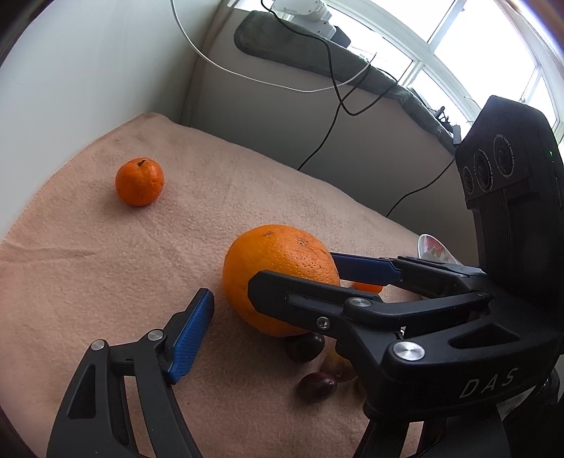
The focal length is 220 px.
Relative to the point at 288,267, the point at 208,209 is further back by 7.1 cm.
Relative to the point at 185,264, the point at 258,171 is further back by 10.1 cm.
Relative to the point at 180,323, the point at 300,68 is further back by 19.8 cm.
